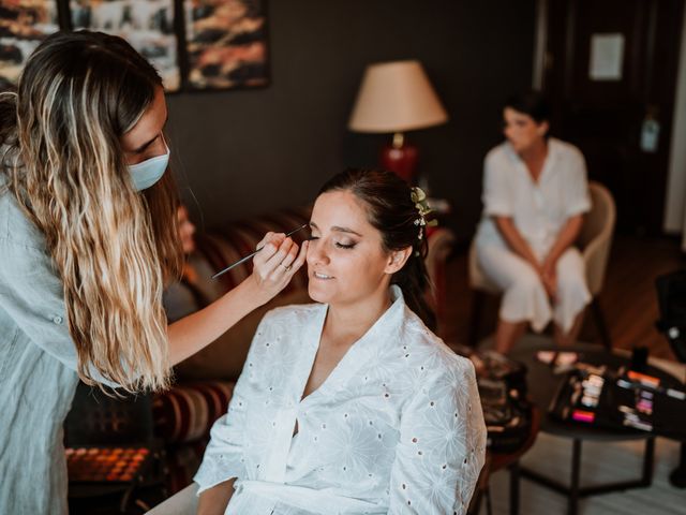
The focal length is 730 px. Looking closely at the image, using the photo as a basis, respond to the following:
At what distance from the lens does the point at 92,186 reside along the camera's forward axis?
1113 mm

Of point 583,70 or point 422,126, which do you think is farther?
point 583,70

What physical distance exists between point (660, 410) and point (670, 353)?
4.58 feet

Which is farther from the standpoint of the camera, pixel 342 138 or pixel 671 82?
pixel 671 82

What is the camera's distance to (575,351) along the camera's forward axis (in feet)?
8.41

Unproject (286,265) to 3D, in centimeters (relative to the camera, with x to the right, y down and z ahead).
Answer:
(-10, 1, 136)

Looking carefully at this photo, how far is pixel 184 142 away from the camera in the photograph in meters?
2.94

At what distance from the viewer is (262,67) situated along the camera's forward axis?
3201mm

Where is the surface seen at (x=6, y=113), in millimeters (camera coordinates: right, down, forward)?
(-551, -236, 1197)

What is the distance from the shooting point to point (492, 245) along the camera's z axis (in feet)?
11.0

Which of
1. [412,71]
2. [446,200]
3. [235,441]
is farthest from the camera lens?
[446,200]

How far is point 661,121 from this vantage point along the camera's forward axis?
4.96 metres

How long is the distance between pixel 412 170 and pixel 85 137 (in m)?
2.70

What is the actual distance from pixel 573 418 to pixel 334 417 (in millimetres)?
941

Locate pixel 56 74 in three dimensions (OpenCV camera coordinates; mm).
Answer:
(-426, -272, 1086)

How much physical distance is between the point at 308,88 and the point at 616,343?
192 centimetres

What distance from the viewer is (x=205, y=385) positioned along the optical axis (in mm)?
2166

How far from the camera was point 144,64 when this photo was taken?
1.19 meters

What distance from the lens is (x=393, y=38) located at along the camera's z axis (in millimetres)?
3988

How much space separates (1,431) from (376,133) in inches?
119

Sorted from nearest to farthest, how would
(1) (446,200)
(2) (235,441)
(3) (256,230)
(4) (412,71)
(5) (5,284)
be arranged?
(5) (5,284)
(2) (235,441)
(3) (256,230)
(4) (412,71)
(1) (446,200)

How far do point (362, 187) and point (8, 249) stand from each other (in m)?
0.67

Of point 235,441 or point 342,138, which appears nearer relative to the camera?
point 235,441
